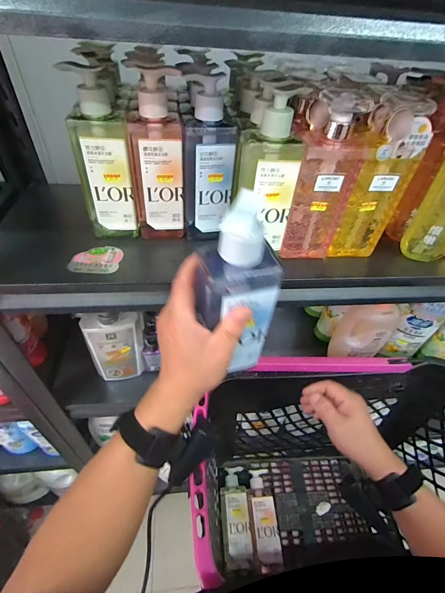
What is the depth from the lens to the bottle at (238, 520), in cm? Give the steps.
Edges: (231, 468), (240, 570)
True span across the line of sight ≈ 27.3 cm
Apparent span = sqrt((240 - 231)^2 + (570 - 468)^2) = 102 px
Focal length ≈ 310 px
Depth = focal length * true span / apparent span = 310 * 27.3 / 102 = 83.0 cm
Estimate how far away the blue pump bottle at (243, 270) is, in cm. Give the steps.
Edges: (246, 189), (228, 372)
True span across the line of sight ≈ 17.6 cm
Apparent span = sqrt((246 - 228)^2 + (372 - 189)^2) = 184 px
Depth = focal length * true span / apparent span = 310 * 17.6 / 184 = 29.7 cm
